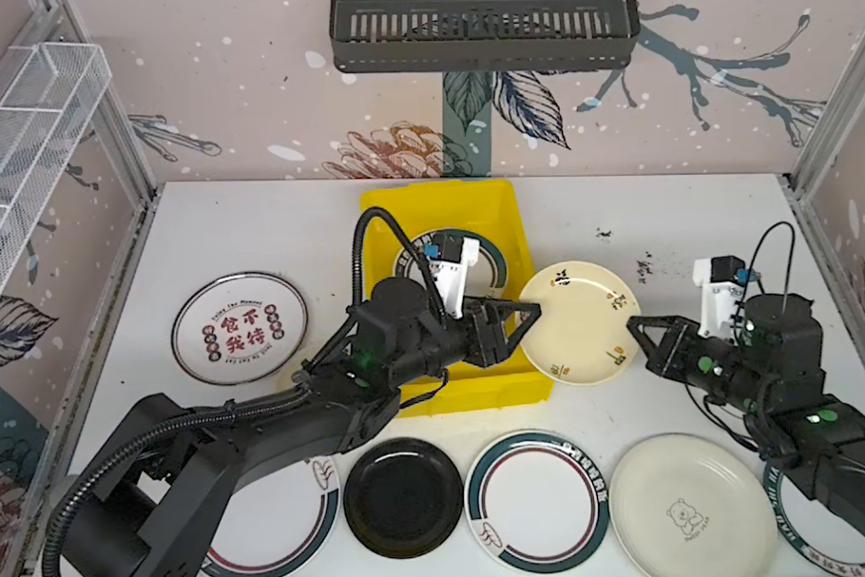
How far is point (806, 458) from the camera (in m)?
0.590
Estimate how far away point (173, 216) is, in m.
1.237
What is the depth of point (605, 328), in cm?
84.1
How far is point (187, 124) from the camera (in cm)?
120.0
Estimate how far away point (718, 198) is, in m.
1.224
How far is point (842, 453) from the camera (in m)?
0.570
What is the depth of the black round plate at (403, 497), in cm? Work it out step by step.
Edge pixels: (355, 532), (451, 462)
True size ≈ 14.6 cm
Size in the image = sqrt((451 - 355)^2 + (532 - 462)^2) = 119 px
Focal length ≈ 690 px
Depth = focal length * true size / size in the image = 690 * 14.6 / 119 = 84.7 cm
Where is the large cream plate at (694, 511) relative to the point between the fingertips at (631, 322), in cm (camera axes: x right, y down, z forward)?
8.7, 24.0, 3.1
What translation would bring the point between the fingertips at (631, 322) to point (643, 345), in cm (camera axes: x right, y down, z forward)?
0.4, 2.2, -3.7
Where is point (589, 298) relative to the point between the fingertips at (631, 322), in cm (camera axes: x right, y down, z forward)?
-4.6, -2.8, 1.8
